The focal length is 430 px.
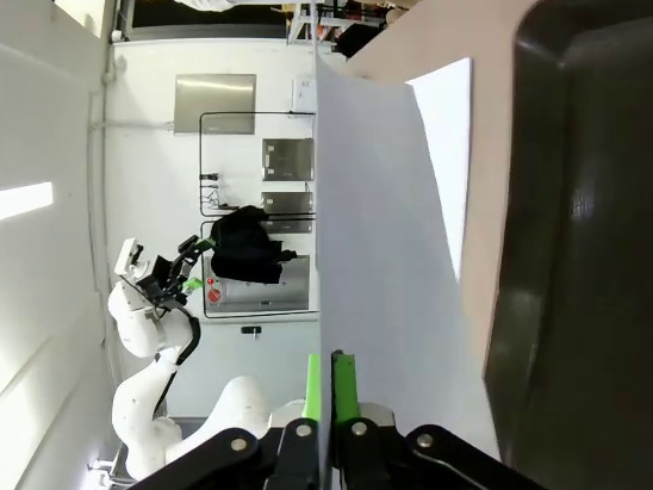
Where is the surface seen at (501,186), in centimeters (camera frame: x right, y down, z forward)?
(13.0, -4.4, 30.2)

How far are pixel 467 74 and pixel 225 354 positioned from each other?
4.928m

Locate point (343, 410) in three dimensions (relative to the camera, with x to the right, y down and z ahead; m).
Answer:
(0.005, 0.045, 0.112)

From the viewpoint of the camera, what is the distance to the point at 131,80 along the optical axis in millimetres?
3985

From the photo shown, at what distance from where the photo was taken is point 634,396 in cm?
16.5

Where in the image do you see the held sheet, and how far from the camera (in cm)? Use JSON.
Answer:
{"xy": [381, 264], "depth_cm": 17.6}

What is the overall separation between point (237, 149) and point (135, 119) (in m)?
1.158

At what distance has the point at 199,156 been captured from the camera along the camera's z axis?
4240mm

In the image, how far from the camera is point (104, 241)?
423.1 cm

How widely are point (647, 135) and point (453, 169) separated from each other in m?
0.222

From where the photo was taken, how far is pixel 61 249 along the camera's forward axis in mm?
3158

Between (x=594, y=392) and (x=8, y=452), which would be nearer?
(x=594, y=392)

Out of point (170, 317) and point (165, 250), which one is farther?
point (165, 250)

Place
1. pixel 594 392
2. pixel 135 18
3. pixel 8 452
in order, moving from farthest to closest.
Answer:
pixel 135 18
pixel 8 452
pixel 594 392

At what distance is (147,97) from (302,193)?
1.946 metres

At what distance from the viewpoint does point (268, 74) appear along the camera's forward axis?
4.155 metres

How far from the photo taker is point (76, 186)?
349.7cm

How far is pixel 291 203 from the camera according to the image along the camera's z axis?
443.0 cm
